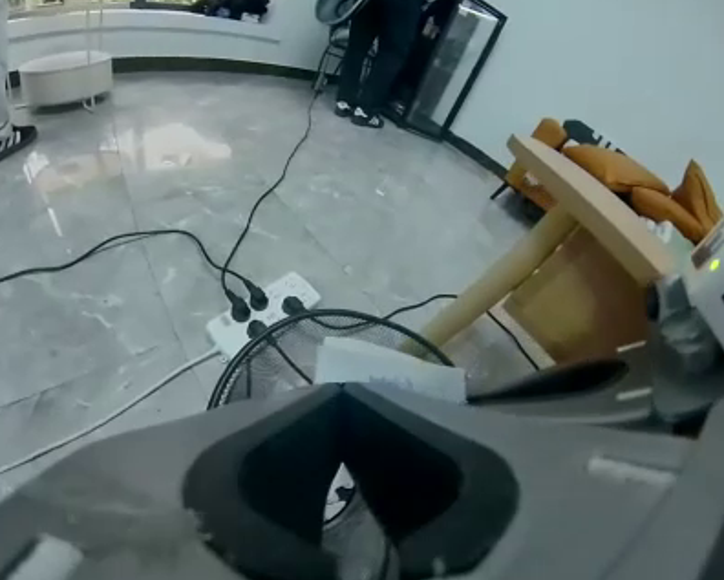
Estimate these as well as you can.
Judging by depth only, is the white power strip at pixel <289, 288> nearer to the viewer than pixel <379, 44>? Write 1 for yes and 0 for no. 1
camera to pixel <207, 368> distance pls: 40.4 cm.
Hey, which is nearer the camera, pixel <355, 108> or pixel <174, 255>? Pixel <174, 255>.
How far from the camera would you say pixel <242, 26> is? 122.0 cm.
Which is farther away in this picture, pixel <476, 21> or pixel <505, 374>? Pixel <476, 21>.
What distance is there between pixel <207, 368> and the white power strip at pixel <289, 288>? 21.2 cm.
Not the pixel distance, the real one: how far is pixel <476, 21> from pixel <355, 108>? 103.1 cm.
